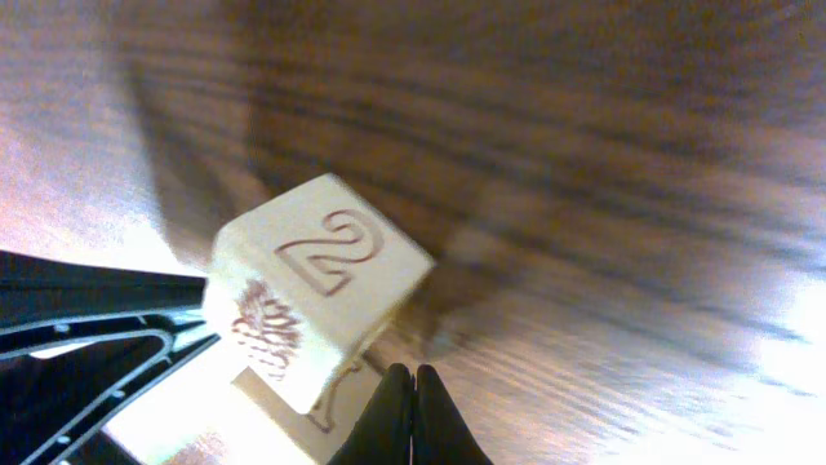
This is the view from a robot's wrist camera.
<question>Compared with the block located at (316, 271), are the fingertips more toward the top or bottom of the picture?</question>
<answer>The fingertips are nearer the bottom of the picture than the block located at (316, 271).</answer>
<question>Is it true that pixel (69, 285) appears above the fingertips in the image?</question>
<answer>Yes.</answer>
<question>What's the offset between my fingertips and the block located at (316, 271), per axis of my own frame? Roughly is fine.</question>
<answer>Move the gripper 2 cm left, 3 cm up and 1 cm back.</answer>
